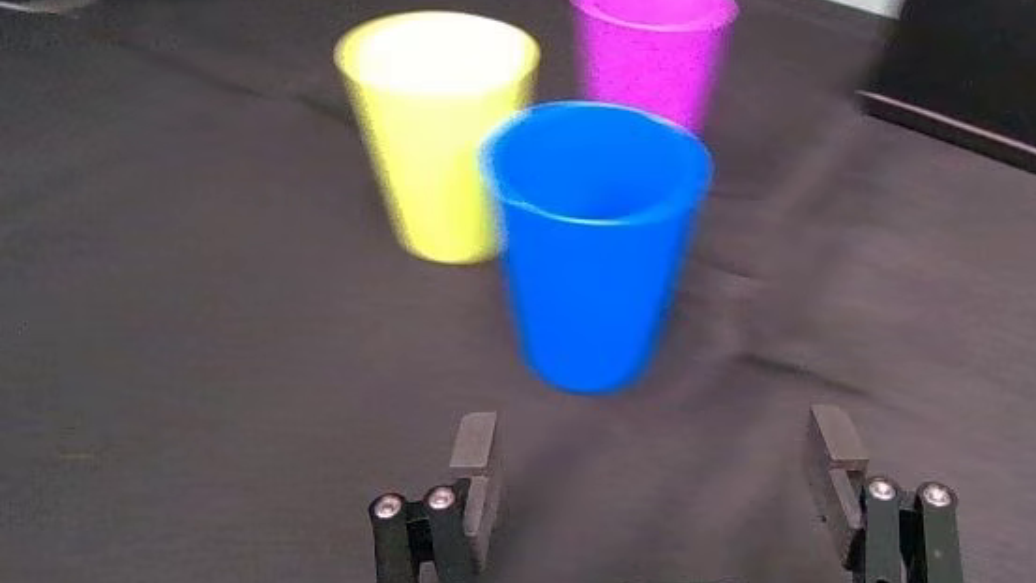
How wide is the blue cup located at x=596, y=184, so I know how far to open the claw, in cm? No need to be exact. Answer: Probably around 6 cm.
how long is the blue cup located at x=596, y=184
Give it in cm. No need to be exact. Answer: I'd say 9 cm.
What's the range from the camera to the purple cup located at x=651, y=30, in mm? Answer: I'd estimate 279 mm.
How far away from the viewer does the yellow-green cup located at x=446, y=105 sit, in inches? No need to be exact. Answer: Roughly 9 in.
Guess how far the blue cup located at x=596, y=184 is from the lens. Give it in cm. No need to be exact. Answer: The camera is 26 cm from the blue cup located at x=596, y=184.
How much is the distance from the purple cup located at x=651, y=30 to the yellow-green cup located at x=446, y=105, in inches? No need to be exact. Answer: Around 3 in, point to point.
